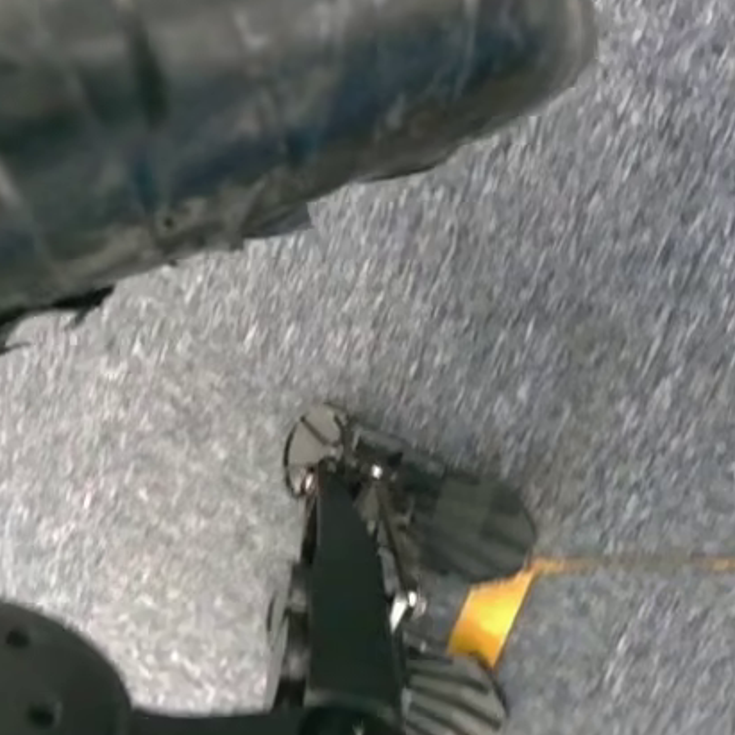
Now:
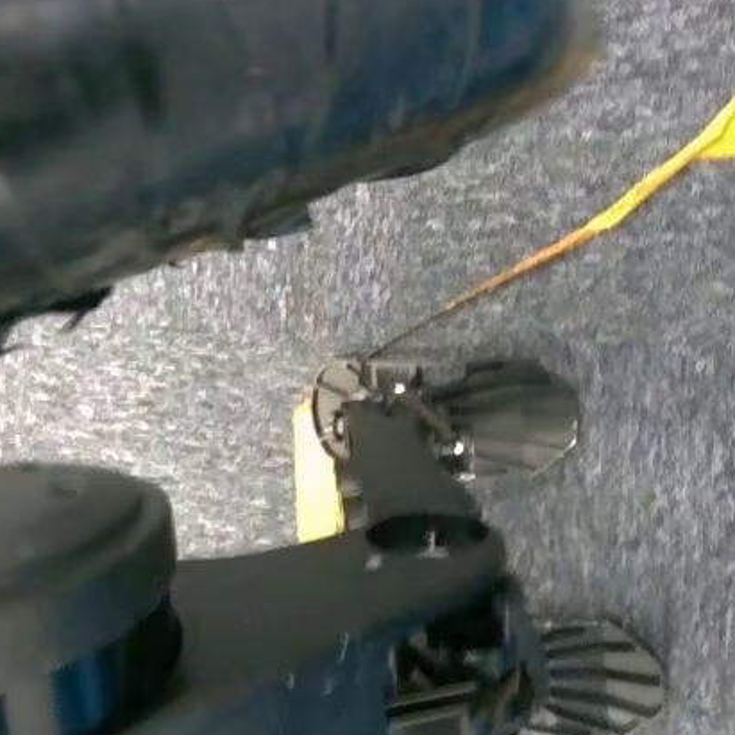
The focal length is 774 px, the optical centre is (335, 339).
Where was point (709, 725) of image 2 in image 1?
out of view
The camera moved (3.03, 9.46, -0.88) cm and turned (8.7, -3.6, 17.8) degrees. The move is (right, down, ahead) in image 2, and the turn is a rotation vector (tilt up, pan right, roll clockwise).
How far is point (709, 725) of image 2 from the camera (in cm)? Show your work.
In image 1: out of view, so can't triangulate
Depth ≈ 33.8 cm
